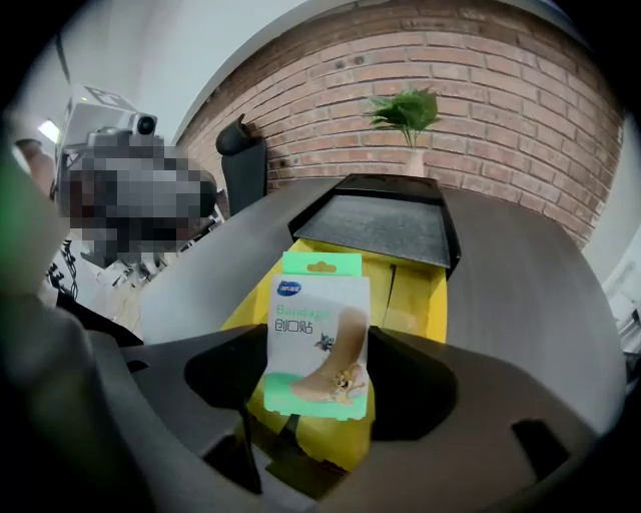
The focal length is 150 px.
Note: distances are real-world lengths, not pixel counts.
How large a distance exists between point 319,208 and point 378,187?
118 mm

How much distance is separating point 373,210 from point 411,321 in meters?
0.165

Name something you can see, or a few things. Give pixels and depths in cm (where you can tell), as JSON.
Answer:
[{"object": "brick wall", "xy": [502, 109]}, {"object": "dark lid", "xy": [386, 225], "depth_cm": 19.2}, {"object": "open box", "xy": [427, 291], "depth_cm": 17.1}, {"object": "bandage box", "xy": [314, 335], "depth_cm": 8.4}, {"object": "small potted plant", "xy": [409, 116]}]

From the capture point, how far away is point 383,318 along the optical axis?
0.525ft

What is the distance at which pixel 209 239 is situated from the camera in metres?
0.412

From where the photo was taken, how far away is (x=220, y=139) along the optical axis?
0.645m

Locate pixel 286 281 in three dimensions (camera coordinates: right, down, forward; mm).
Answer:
(-24, 18, 97)

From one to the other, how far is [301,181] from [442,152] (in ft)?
1.973

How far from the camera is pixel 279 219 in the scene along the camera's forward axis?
1.351 ft

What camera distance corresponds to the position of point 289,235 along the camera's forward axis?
33.6 centimetres

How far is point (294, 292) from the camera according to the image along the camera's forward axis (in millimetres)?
94

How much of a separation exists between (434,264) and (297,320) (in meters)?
0.138

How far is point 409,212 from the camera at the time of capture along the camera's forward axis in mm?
207

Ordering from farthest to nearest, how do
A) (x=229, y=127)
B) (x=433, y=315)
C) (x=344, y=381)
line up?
(x=229, y=127)
(x=433, y=315)
(x=344, y=381)

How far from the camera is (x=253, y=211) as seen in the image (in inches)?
19.86

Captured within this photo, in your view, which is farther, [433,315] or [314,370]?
[433,315]

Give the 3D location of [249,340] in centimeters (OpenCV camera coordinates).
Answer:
(-3.6, 4.3, 6.5)

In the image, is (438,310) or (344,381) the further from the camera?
(438,310)
